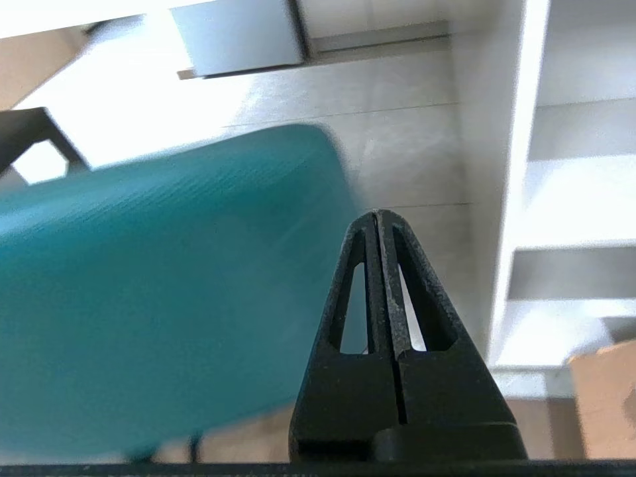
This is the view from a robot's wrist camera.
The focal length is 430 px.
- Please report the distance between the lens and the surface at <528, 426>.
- It's about 0.813 meters away.
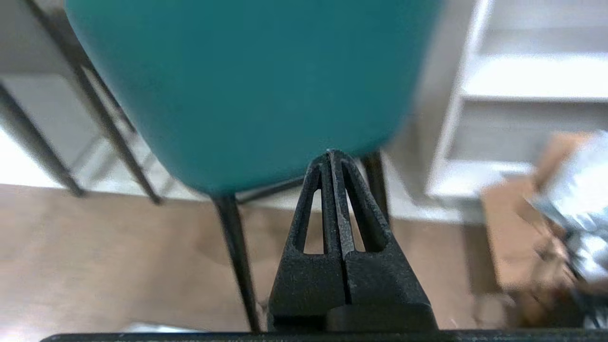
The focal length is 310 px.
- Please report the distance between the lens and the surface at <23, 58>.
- It's about 0.773 meters away.
